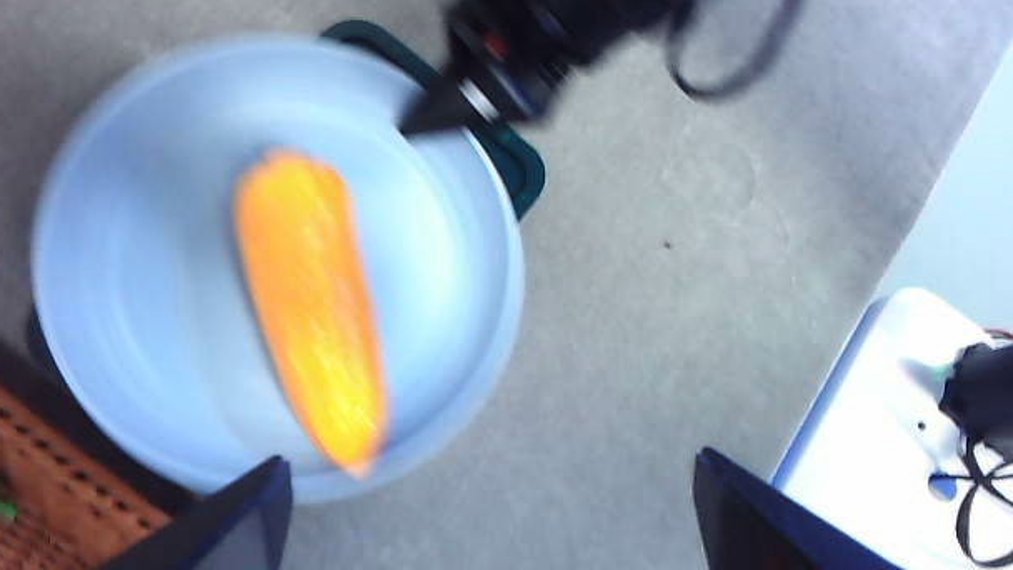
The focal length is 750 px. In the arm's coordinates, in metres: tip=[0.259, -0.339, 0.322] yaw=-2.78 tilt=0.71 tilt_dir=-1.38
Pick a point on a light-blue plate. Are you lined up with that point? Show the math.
Light-blue plate: at (152, 332)
Where the gripper would land if it went straight down: (418, 535)
Error right in the image: about -0.129 m
Error up in the image: about 0.088 m
Image right, in the arm's axes = (cos(yaw), sin(yaw)) = (cos(-2.78), sin(-2.78)) = (-0.935, -0.354)
Image up, in the arm's axes = (-sin(yaw), cos(yaw)) = (0.354, -0.935)
Move = error right * image right + error up * image up = -0.129 * (-0.935, -0.354) + 0.088 * (0.354, -0.935) = (0.152, -0.037) m
New position = tip + move = (0.259, -0.339) + (0.152, -0.037) = (0.411, -0.376) m
Distance to move = sqrt(0.152^2 + (-0.037)^2) = 0.156 m
Lined up (within 0.02 m)? 0.156 >= 0.02, so no
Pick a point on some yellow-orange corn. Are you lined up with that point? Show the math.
Yellow-orange corn: at (304, 269)
Where the gripper would land if it went straight down: (418, 535)
Error right in the image: about -0.058 m
Error up in the image: about 0.109 m
Image right, in the arm's axes = (cos(yaw), sin(yaw)) = (cos(-2.78), sin(-2.78)) = (-0.935, -0.354)
Image up, in the arm's axes = (-sin(yaw), cos(yaw)) = (0.354, -0.935)
Move = error right * image right + error up * image up = -0.058 * (-0.935, -0.354) + 0.109 * (0.354, -0.935) = (0.093, -0.081) m
New position = tip + move = (0.259, -0.339) + (0.093, -0.081) = (0.352, -0.420) m
Distance to move = sqrt(0.093^2 + (-0.081)^2) = 0.123 m
Lined up (within 0.02 m)? 0.123 >= 0.02, so no
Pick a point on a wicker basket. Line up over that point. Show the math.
Wicker basket: at (80, 515)
Where the gripper would land if it went straight down: (418, 535)
Error right in the image: about -0.152 m
Error up in the image: about 0.007 m
Image right, in the arm's axes = (cos(yaw), sin(yaw)) = (cos(-2.78), sin(-2.78)) = (-0.935, -0.354)
Image up, in the arm's axes = (-sin(yaw), cos(yaw)) = (0.354, -0.935)
Move = error right * image right + error up * image up = -0.152 * (-0.935, -0.354) + 0.007 * (0.354, -0.935) = (0.145, 0.047) m
New position = tip + move = (0.259, -0.339) + (0.145, 0.047) = (0.404, -0.292) m
Distance to move = sqrt(0.145^2 + 0.047^2) = 0.152 m
Already lined up (within 0.02 m)? 0.152 >= 0.02, so no
